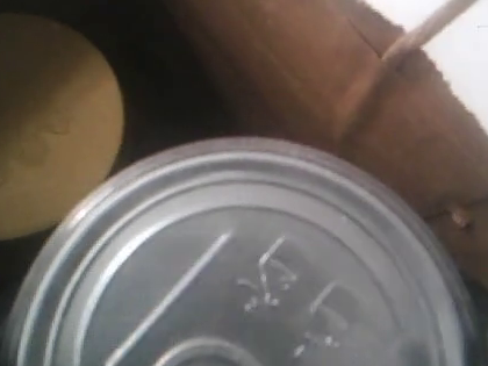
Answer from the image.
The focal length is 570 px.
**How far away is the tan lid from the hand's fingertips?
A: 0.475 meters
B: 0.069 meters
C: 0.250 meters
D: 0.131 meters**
D

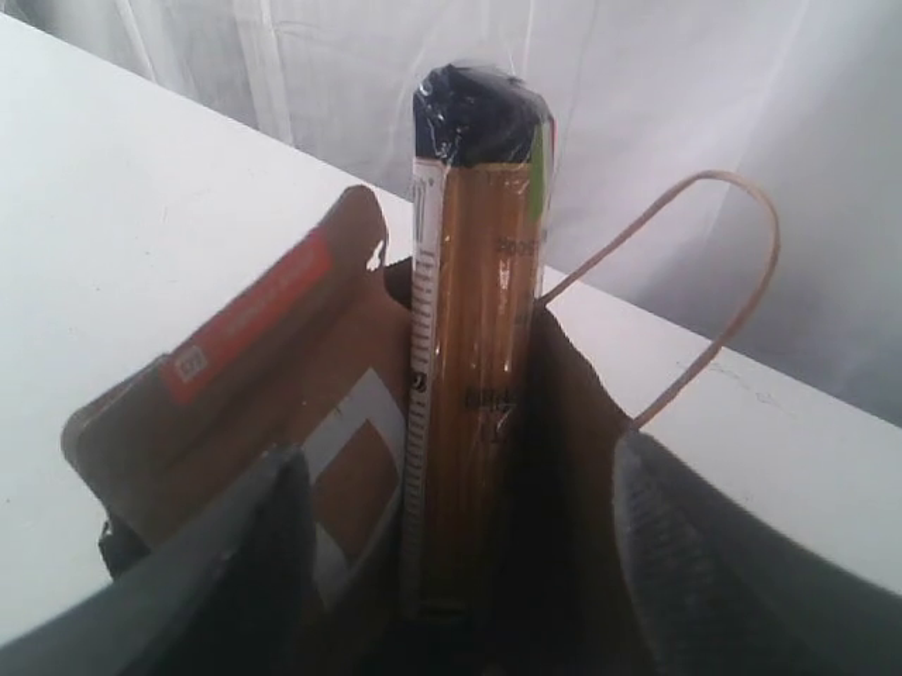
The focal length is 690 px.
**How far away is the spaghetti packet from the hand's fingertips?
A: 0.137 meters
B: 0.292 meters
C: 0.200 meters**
A

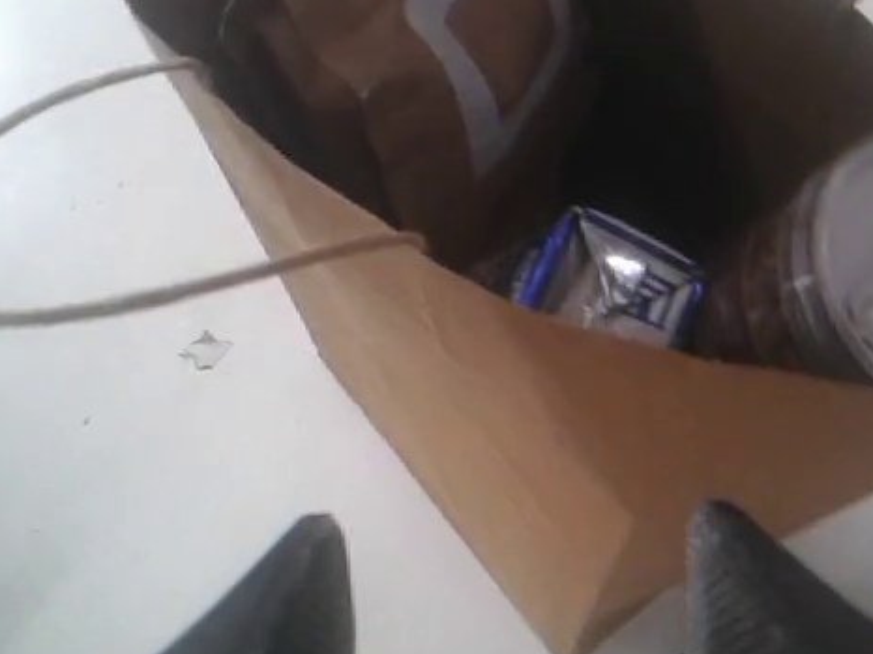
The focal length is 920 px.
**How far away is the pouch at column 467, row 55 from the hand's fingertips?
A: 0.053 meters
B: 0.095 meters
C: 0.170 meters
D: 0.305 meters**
C

